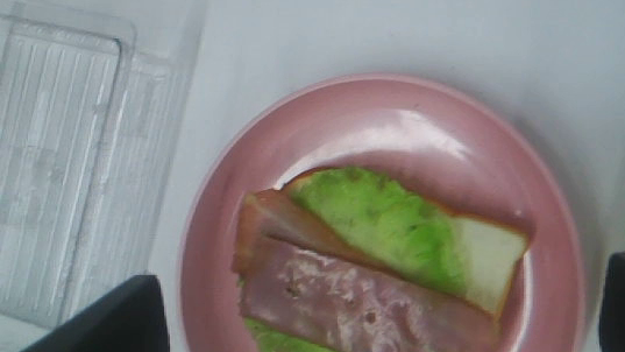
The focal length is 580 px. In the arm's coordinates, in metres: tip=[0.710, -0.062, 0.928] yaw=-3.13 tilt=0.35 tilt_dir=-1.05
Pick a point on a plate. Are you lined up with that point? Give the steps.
Plate: pixel (412, 128)
Going straight down, the gripper lands at: (424, 199)
Gap right in the image ≈ -0.008 m
Gap up in the image ≈ 0.035 m
Image right, in the arm's axes = (cos(yaw), sin(yaw)) = (cos(-3.13), sin(-3.13)) = (-1.000, -0.012)
Image up, in the arm's axes = (-sin(yaw), cos(yaw)) = (0.012, -1.000)
Move = gap right × image right + gap up × image up = -0.008 × (-1.000, -0.012) + 0.035 × (0.012, -1.000) = (0.008, -0.035) m
Target = tip + move = (0.710, -0.062) + (0.008, -0.035) = (0.718, -0.097) m
Distance to move = √(0.008² + (-0.035)²) = 0.036 m
Lined up (within 0.02 m)? 0.036 ≥ 0.02, so no
